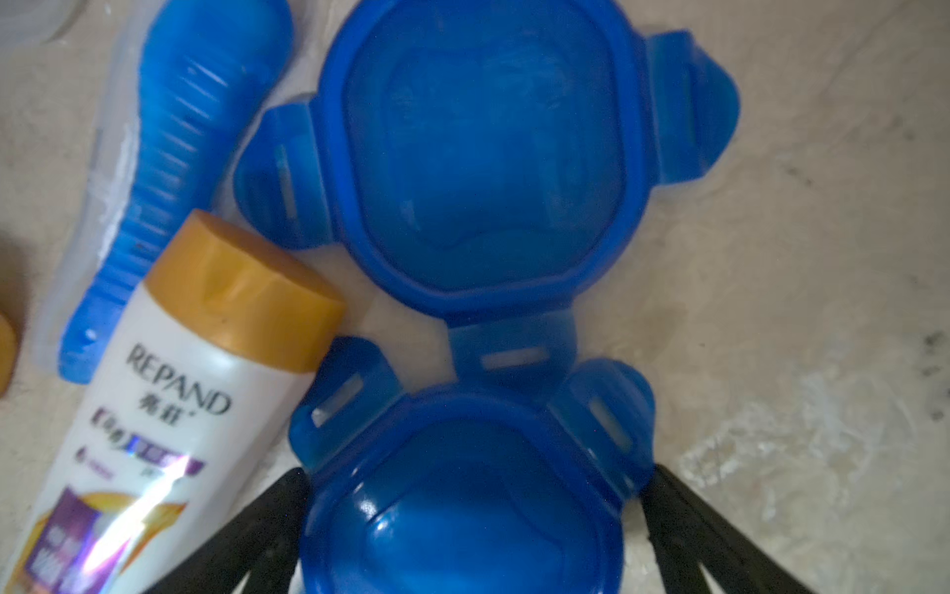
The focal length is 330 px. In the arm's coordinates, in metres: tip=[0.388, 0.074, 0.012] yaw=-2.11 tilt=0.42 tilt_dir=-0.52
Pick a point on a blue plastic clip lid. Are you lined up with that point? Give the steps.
Blue plastic clip lid: at (463, 540)
Going straight down, the gripper lands at: (474, 486)
Gap right in the image ≈ -0.002 m
Gap up in the image ≈ -0.002 m
Image right, in the arm's axes = (cos(yaw), sin(yaw)) = (cos(-2.11), sin(-2.11)) = (-0.513, -0.858)
Image up, in the arm's axes = (-sin(yaw), cos(yaw)) = (0.858, -0.513)
Move = gap right * image right + gap up * image up = -0.002 * (-0.513, -0.858) + (-0.002) * (0.858, -0.513) = (-0.001, 0.003) m
Goal = tip + move = (0.388, 0.074) + (-0.001, 0.003) = (0.387, 0.077) m
Length of the move = sqrt((-0.001)^2 + 0.003^2) = 0.003 m
Lined up (within 0.02 m)? 0.003 < 0.02, so yes
